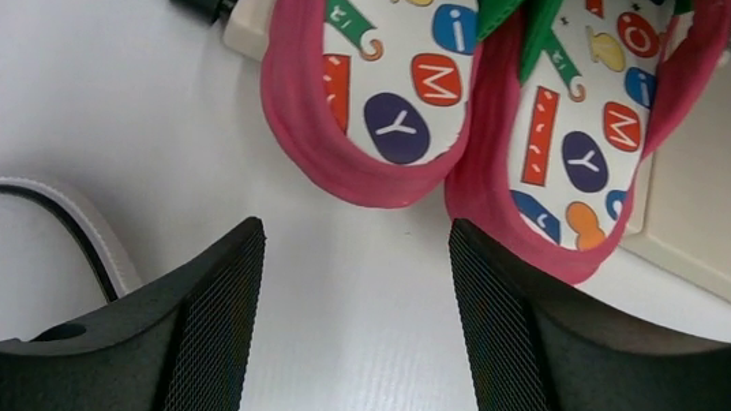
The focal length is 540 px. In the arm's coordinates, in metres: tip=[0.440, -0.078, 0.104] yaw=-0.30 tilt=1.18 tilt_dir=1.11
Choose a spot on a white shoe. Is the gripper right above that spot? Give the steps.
White shoe: at (26, 257)
Going straight down, the gripper lands at: (282, 267)
Offset right in the image ≈ -0.089 m
Offset up in the image ≈ -0.003 m
Image right, in the arm's axes = (cos(yaw), sin(yaw)) = (cos(-0.30), sin(-0.30)) = (0.955, -0.296)
Image up, in the arm's axes = (-sin(yaw), cos(yaw)) = (0.296, 0.955)
Move = offset right × image right + offset up × image up = -0.089 × (0.955, -0.296) + (-0.003) × (0.296, 0.955) = (-0.086, 0.023) m
New position = tip + move = (0.440, -0.078) + (-0.086, 0.023) = (0.354, -0.055) m
Length of the move = √((-0.086)² + 0.023²) = 0.089 m
Lined up (within 0.02 m)? 0.089 ≥ 0.02, so no
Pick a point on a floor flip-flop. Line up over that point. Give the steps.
Floor flip-flop: at (371, 59)
Going straight down, the gripper lands at: (282, 267)
Offset right in the image ≈ 0.014 m
Offset up in the image ≈ 0.068 m
Image right, in the arm's axes = (cos(yaw), sin(yaw)) = (cos(-0.30), sin(-0.30)) = (0.955, -0.296)
Image up, in the arm's axes = (-sin(yaw), cos(yaw)) = (0.296, 0.955)
Move = offset right × image right + offset up × image up = 0.014 × (0.955, -0.296) + 0.068 × (0.296, 0.955) = (0.033, 0.061) m
New position = tip + move = (0.440, -0.078) + (0.033, 0.061) = (0.473, -0.017) m
Length of the move = √(0.033² + 0.061²) = 0.069 m
Lined up already (within 0.02 m)? 0.069 ≥ 0.02, so no
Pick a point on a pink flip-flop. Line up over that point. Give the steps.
Pink flip-flop: at (587, 82)
Going straight down, the gripper lands at: (282, 267)
Offset right in the image ≈ 0.117 m
Offset up in the image ≈ 0.077 m
Image right, in the arm's axes = (cos(yaw), sin(yaw)) = (cos(-0.30), sin(-0.30)) = (0.955, -0.296)
Image up, in the arm's axes = (-sin(yaw), cos(yaw)) = (0.296, 0.955)
Move = offset right × image right + offset up × image up = 0.117 × (0.955, -0.296) + 0.077 × (0.296, 0.955) = (0.135, 0.039) m
New position = tip + move = (0.440, -0.078) + (0.135, 0.039) = (0.575, -0.039) m
Length of the move = √(0.135² + 0.039²) = 0.141 m
Lined up already (within 0.02 m)? 0.141 ≥ 0.02, so no
